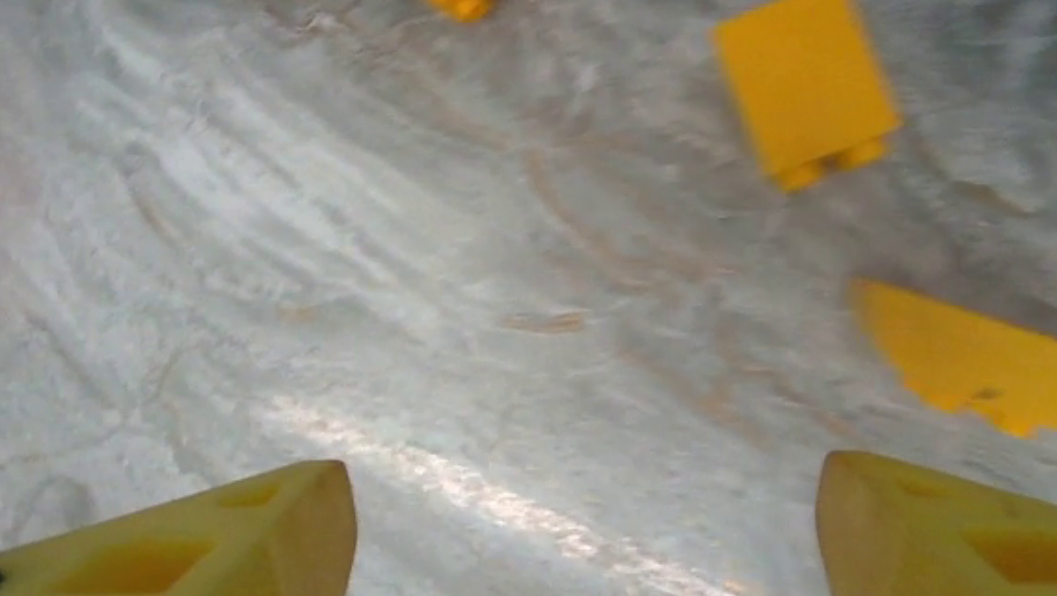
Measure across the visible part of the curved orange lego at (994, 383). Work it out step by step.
Physical size ~ 2.1 cm
Edge pixels: (984, 415), (1013, 327)
Size in the image = sqrt((1013 - 984)**2 + (415 - 327)**2) = 93 px
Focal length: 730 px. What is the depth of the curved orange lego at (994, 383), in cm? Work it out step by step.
Distance = focal length * physical size / size in the image = 730 * 2.1 / 93 = 16.5 cm
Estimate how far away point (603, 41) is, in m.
0.209
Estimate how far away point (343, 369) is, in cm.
22.3
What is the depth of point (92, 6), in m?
0.243
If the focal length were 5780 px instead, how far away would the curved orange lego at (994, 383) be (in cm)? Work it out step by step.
Distance = focal length * physical size / size in the image = 5780 * 2.1 / 93 = 130.5 cm
